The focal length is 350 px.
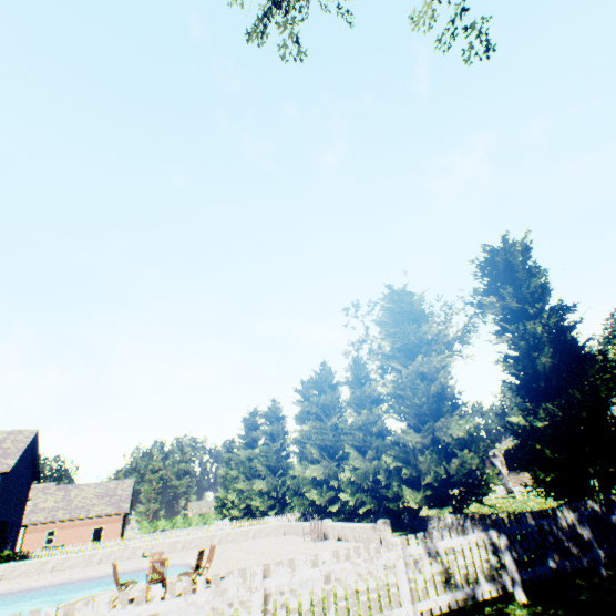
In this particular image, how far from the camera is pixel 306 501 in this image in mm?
25573

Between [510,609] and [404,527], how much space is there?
666 inches

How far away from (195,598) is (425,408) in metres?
15.3

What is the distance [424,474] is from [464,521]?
130 inches

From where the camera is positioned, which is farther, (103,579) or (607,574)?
(103,579)

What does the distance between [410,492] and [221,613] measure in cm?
1067

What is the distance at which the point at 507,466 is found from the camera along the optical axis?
36476 millimetres

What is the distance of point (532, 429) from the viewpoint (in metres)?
13.0

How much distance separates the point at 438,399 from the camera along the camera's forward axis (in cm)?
1817

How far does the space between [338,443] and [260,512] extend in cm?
1406

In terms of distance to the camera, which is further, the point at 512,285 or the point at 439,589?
the point at 512,285

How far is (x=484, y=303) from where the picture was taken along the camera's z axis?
15.4 m

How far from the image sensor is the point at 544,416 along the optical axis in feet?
39.6

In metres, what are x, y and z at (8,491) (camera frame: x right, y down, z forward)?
(-26.22, 16.16, 32.39)

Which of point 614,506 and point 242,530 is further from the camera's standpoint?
point 242,530

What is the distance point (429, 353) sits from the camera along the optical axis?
774 inches

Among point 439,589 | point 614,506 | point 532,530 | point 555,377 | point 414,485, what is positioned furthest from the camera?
point 414,485

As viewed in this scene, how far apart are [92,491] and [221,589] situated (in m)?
57.6

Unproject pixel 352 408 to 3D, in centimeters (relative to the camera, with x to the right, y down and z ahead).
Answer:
(314, 689, 2420)

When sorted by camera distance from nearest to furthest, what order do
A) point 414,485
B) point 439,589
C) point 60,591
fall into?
point 439,589 < point 414,485 < point 60,591

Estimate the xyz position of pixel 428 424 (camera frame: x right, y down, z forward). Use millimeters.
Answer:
(5942, 5760, 17246)

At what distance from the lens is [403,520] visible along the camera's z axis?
70.4 ft

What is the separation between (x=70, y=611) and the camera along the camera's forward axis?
15.8 ft
